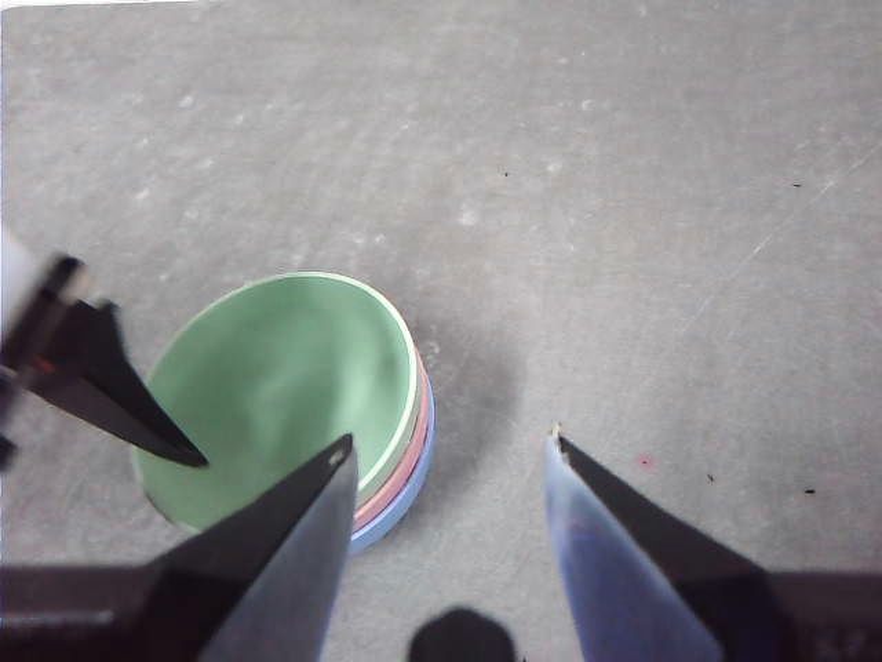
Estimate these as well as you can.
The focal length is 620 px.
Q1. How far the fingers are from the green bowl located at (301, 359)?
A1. 25.5 centimetres

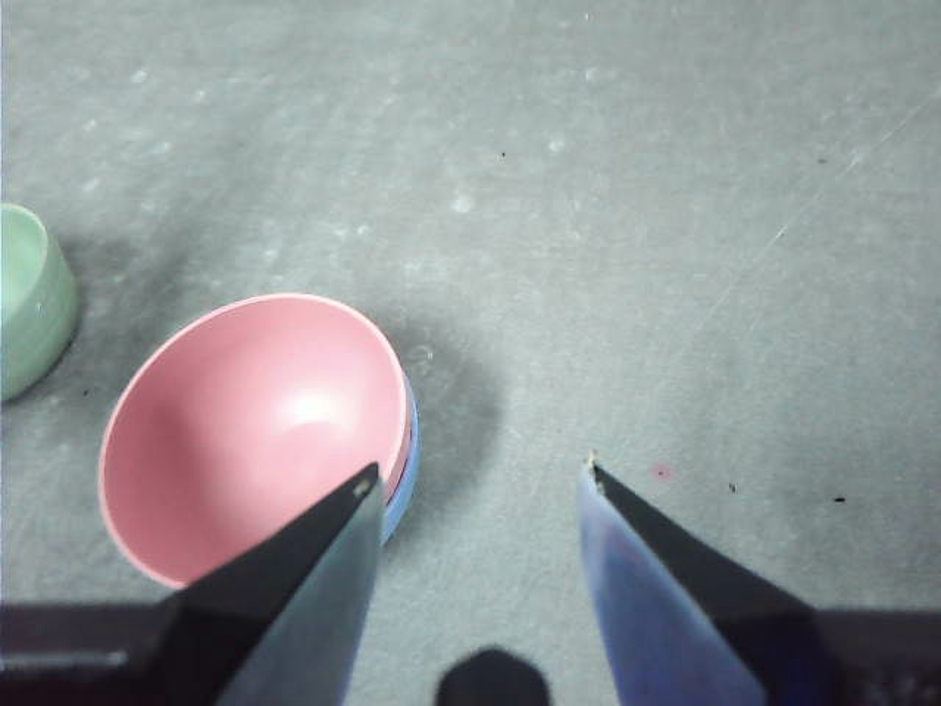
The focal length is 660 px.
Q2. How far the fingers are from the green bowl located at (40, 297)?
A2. 37.2 centimetres

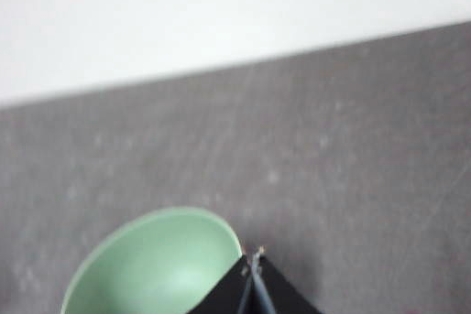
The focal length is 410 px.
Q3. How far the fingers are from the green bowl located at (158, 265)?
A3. 27.6 centimetres

